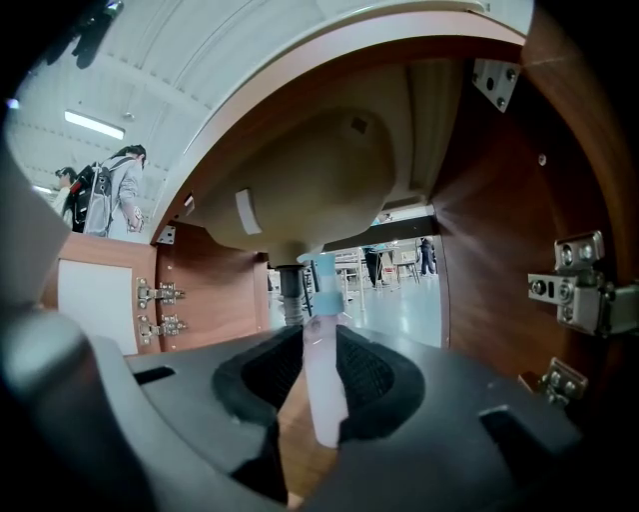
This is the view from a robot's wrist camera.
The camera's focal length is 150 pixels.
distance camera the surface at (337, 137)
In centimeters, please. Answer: Estimated at 12.2 cm.
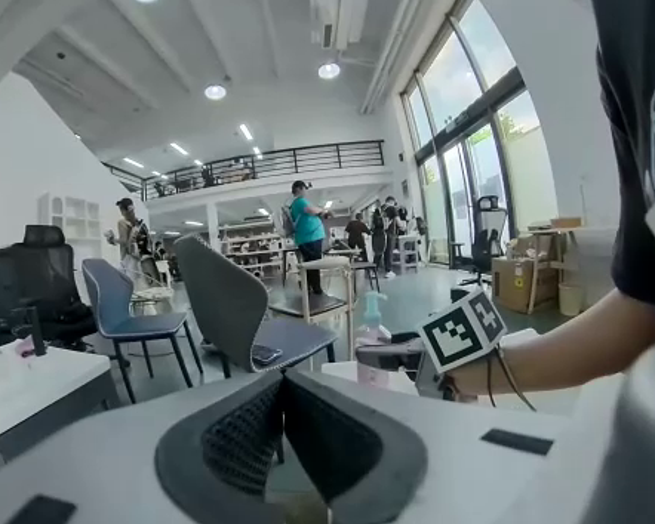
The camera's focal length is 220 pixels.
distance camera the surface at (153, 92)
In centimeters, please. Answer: Estimated at 386.2 cm.
